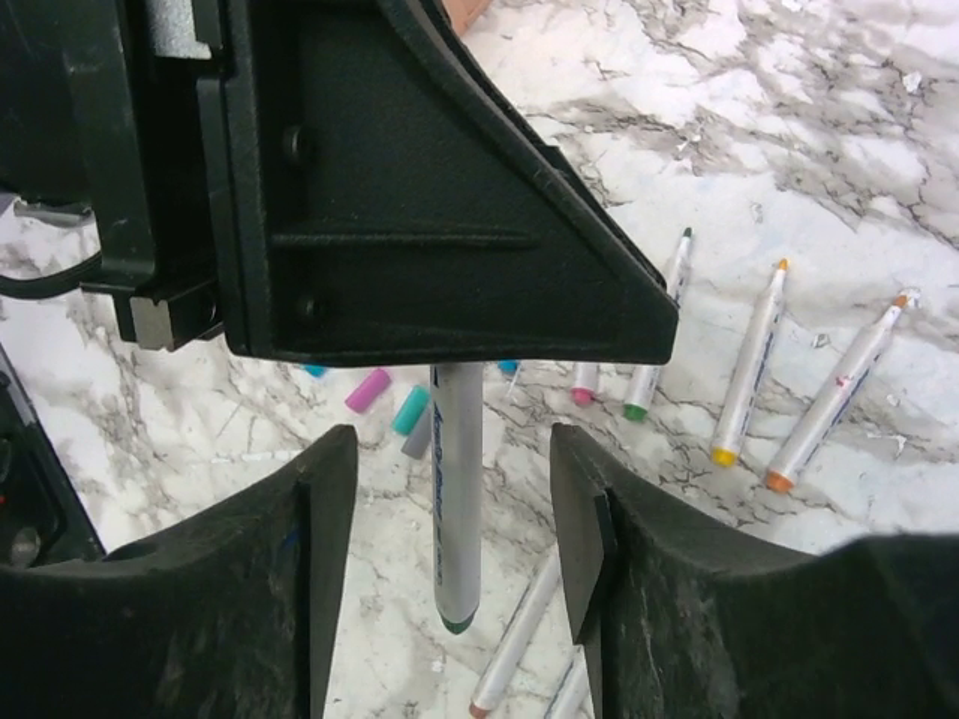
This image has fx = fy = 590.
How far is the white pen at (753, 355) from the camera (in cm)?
30.9
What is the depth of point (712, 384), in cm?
30.8
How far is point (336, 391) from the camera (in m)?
0.391
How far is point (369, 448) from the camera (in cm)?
37.1
